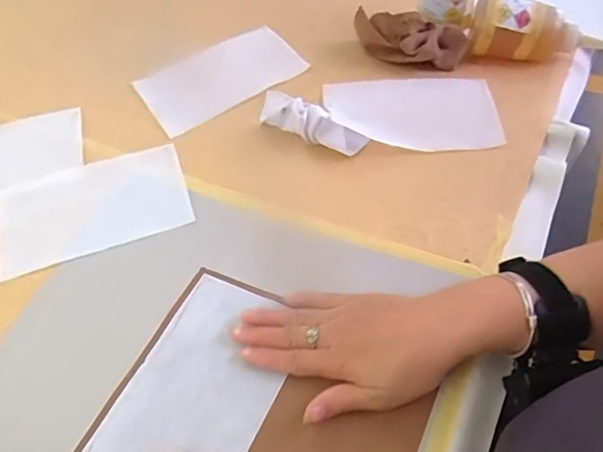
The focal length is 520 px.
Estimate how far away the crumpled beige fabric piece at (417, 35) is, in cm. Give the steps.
Opposite edges: (354, 28), (468, 44)
Physical size ≈ 13.1 cm
Apparent size = √((468 - 354)² + (44 - 28)²) = 115 px
Distance from the camera = focal length · physical size / apparent size = 520 · 13.1 / 115 = 59.2 cm
